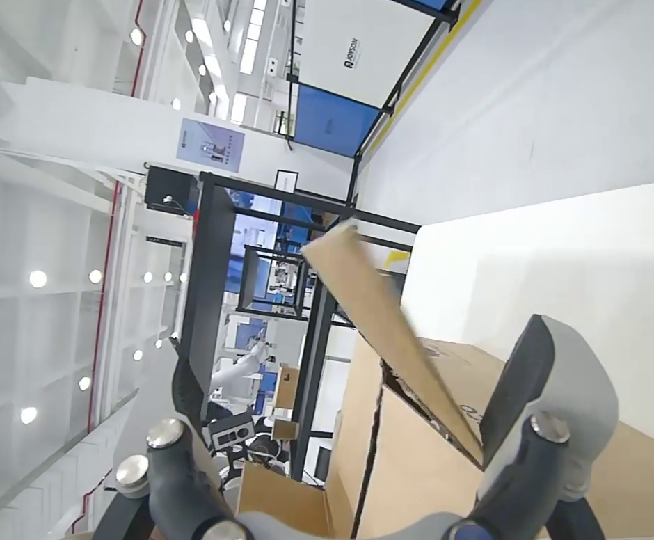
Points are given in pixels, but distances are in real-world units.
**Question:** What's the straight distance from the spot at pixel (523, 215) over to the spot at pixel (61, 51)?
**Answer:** 5.03 metres.

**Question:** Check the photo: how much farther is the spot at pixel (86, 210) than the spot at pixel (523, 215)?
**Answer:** 4.63 metres.

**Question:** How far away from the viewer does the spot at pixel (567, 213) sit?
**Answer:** 0.31 metres.

